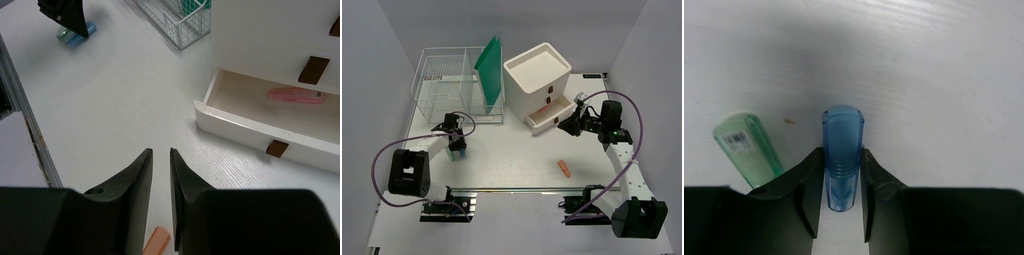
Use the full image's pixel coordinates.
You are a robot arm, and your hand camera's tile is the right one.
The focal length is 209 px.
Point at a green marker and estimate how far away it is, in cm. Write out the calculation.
Pixel: (747, 149)
Opposite edges: (730, 160), (768, 137)
Apparent size = √((768 − 730)² + (160 − 137)²) = 44 px
Actual size ≈ 2.9 cm
Distance from the camera = focal length × actual size ÷ apparent size = 209 × 2.9 ÷ 44 = 13.8 cm
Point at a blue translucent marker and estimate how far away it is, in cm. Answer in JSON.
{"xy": [842, 137], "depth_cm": 13.1}
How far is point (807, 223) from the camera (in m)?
0.083
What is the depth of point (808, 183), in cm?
8.5
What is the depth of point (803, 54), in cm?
12.1
